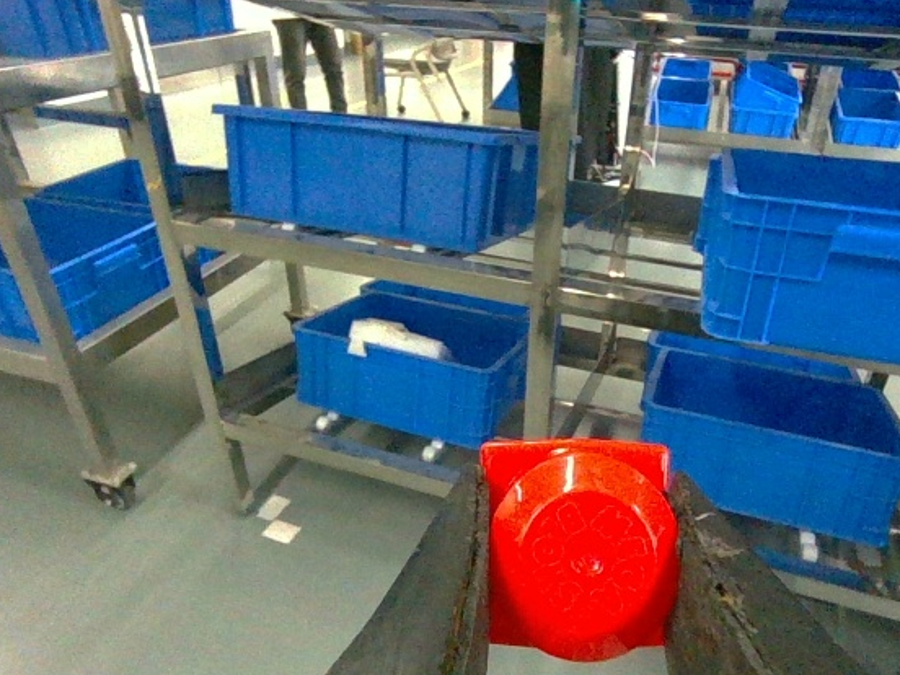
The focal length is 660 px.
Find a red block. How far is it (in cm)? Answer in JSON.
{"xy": [581, 551], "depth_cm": 8.5}
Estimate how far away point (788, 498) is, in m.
1.105
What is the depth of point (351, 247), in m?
1.005
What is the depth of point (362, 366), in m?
1.264
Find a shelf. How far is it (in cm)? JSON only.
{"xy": [551, 253], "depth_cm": 87.7}
